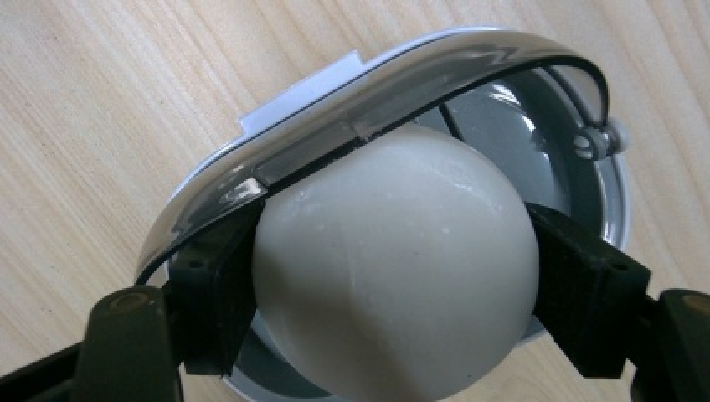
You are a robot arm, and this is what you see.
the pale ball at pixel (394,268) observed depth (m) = 0.073
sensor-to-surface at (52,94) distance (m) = 0.137
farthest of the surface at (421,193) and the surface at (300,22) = surface at (300,22)
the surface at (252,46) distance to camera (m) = 0.132
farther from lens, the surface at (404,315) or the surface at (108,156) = surface at (108,156)
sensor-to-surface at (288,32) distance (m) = 0.131
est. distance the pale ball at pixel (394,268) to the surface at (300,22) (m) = 0.100
